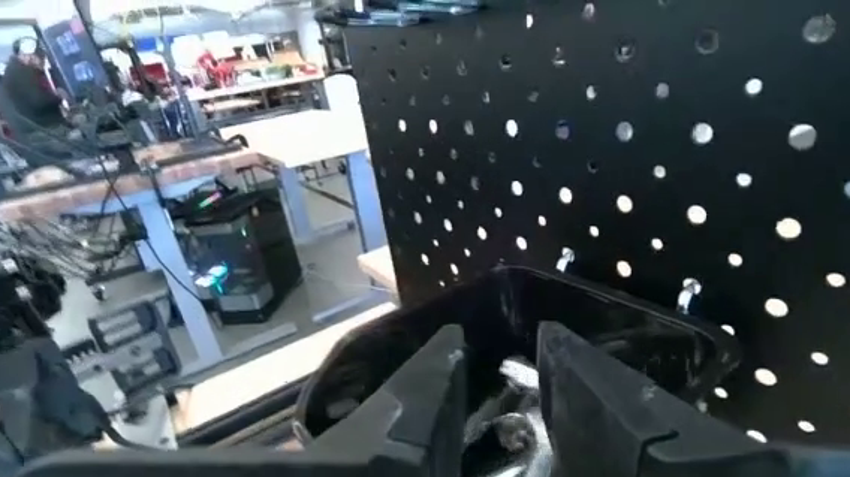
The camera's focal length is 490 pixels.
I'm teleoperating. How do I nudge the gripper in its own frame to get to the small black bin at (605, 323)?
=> It's 45 mm right, 24 mm down and 61 mm forward in the gripper's frame.
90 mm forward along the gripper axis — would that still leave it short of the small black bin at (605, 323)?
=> no
